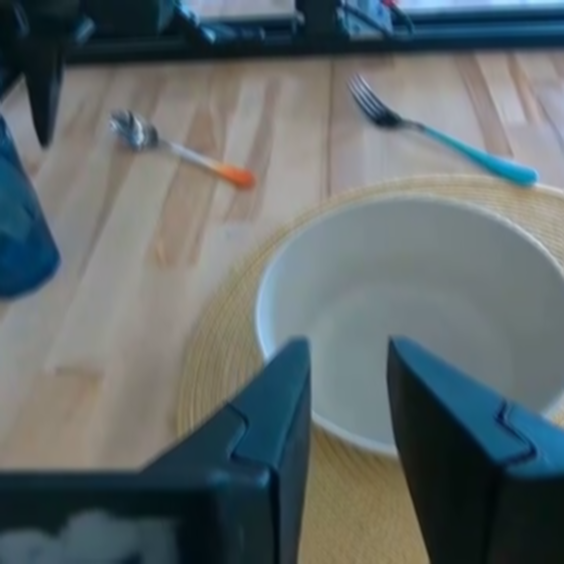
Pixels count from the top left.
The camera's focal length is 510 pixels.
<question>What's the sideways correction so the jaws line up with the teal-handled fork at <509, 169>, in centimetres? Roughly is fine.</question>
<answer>Something like 16 cm to the right.</answer>
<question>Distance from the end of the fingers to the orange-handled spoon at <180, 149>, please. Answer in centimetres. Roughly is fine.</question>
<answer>Roughly 42 cm.</answer>
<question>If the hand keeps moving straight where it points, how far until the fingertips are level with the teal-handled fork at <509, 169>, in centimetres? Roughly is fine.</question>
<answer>Still 34 cm.</answer>
